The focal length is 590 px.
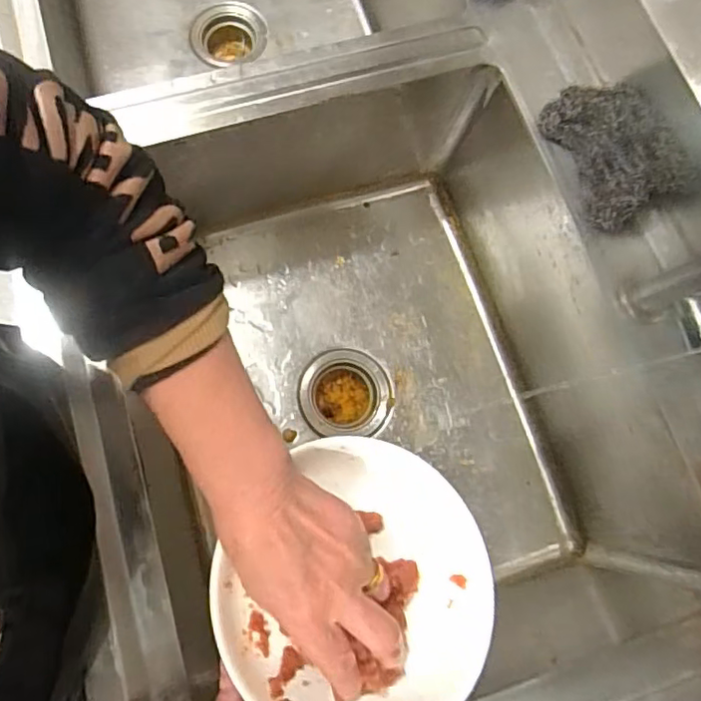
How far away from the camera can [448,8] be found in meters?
0.564

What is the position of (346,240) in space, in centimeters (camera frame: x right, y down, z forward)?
(-0.7, -14.5, 75.7)

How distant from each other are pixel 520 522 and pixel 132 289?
1.911 feet

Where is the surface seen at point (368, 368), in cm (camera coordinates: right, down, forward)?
(2.0, 1.9, 73.5)

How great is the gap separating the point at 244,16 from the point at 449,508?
732mm

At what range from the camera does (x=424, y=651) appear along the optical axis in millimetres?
405

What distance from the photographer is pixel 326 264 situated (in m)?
0.751

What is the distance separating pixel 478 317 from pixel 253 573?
502mm

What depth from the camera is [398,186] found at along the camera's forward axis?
2.507 feet

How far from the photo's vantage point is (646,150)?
50.4cm

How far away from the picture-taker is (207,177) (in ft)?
1.968

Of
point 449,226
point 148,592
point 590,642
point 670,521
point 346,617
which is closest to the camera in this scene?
point 346,617

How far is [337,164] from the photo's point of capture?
0.683 m

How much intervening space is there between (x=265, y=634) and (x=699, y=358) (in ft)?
1.363

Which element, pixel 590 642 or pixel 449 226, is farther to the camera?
pixel 449 226

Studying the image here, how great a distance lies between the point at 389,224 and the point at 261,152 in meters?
0.233

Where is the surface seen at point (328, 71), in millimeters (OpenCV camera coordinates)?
(-21, -265, 530)

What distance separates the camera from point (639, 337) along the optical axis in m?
0.536

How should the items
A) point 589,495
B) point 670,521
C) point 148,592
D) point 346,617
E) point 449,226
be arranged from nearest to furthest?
point 346,617
point 148,592
point 670,521
point 589,495
point 449,226

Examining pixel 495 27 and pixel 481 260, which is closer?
pixel 495 27

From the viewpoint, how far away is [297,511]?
35.3 cm

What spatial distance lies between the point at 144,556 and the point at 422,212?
53.9 centimetres
